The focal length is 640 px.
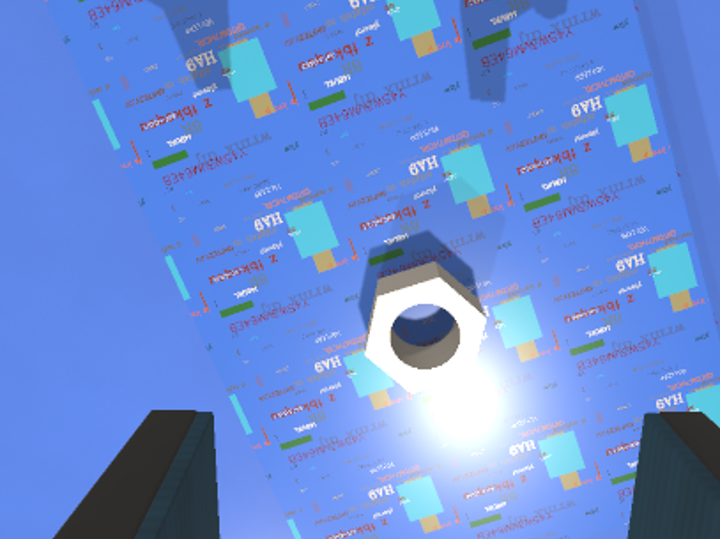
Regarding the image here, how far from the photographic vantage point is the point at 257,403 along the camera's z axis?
0.695 feet

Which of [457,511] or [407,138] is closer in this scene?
[407,138]

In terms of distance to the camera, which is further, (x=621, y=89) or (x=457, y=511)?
(x=457, y=511)

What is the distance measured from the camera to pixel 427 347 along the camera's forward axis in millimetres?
202

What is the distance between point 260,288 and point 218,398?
5.6 centimetres

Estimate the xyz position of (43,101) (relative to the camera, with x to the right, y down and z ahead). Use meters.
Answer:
(-0.102, -0.054, 0.207)

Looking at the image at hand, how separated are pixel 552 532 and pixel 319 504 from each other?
0.267 feet

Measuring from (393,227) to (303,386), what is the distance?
61mm

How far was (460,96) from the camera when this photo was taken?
181mm

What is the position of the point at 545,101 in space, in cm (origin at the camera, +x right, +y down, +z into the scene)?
(5.4, -4.9, 18.0)

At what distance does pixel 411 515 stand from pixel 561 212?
0.377 feet

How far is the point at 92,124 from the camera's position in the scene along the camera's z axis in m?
0.208

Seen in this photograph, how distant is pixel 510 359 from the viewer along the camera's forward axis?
204 millimetres

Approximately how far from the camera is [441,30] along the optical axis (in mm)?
176

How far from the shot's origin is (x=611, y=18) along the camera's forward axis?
0.568 ft

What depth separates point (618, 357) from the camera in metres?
0.202
